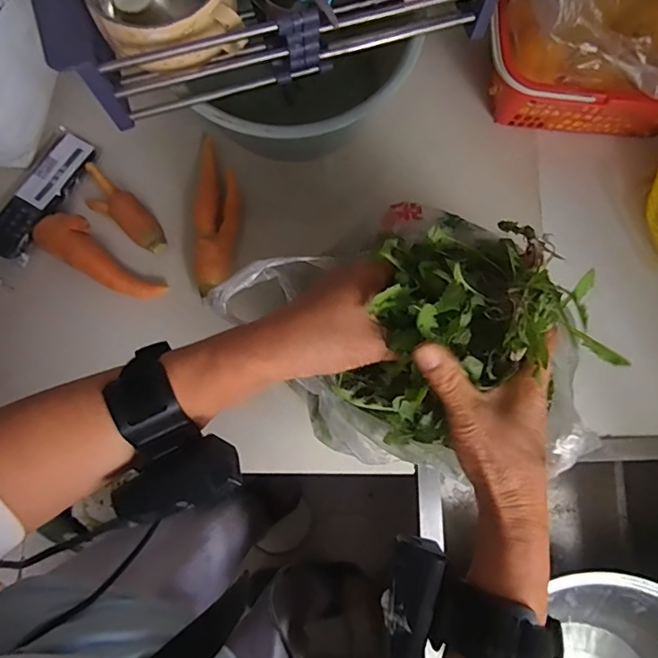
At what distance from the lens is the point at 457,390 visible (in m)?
0.30

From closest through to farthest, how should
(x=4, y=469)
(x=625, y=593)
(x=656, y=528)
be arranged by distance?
1. (x=4, y=469)
2. (x=625, y=593)
3. (x=656, y=528)

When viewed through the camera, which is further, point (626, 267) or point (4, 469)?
point (626, 267)

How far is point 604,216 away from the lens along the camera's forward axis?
22.60 inches

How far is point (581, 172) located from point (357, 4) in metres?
0.32

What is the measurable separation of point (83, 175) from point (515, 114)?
1.573ft

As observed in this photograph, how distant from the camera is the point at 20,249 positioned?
536mm

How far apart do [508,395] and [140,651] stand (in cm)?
31.3

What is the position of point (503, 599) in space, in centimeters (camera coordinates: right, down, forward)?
(9.6, 14.7, 27.8)

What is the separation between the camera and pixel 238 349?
0.30 metres

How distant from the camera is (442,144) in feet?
1.96

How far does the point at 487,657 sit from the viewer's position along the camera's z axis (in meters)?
0.27

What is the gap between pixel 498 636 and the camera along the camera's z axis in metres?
0.27

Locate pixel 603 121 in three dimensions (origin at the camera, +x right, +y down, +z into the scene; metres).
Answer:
(0.297, -0.225, 0.529)

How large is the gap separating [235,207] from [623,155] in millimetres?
445

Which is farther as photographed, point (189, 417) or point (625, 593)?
point (625, 593)

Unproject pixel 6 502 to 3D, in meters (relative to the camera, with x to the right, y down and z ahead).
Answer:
(-0.178, 0.096, 0.287)

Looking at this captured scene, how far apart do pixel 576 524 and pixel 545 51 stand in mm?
593

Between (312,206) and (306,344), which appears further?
(312,206)

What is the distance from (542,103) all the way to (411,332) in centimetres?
34.5

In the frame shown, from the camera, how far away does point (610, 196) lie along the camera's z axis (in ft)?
1.87

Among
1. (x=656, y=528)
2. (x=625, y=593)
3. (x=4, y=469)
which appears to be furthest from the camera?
(x=656, y=528)

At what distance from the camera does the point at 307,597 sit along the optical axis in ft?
3.52
